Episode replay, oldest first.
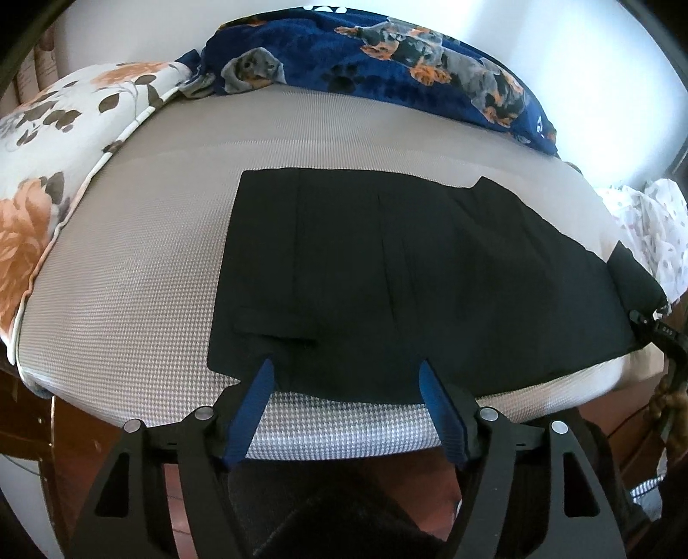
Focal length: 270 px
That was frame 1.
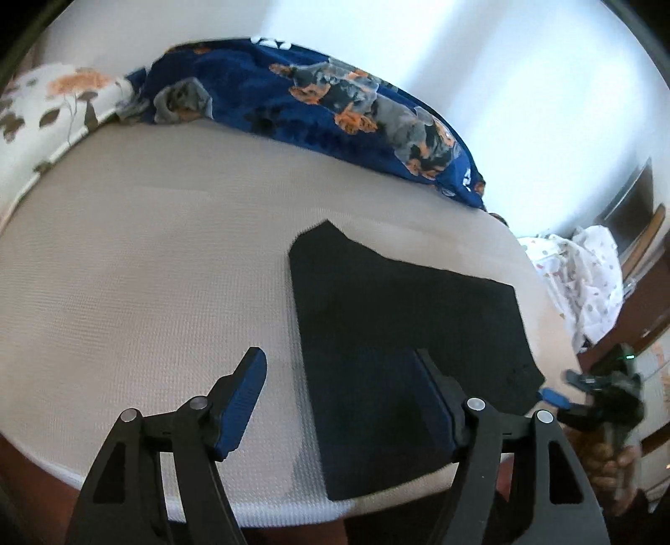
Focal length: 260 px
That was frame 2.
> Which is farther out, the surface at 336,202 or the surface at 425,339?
It would be the surface at 336,202.
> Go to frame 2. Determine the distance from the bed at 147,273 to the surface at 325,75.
About 45.5 cm, straight-line.
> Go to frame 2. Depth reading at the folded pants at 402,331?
The depth is 21.9 cm.
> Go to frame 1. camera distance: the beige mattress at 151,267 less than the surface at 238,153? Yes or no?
Yes
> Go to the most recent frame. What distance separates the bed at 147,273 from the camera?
Roughly 18.6 cm.
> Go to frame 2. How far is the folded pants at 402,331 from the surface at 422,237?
Looks like 23.4 cm.
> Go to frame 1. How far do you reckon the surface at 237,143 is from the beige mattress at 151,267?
Somewhere around 19.3 cm.
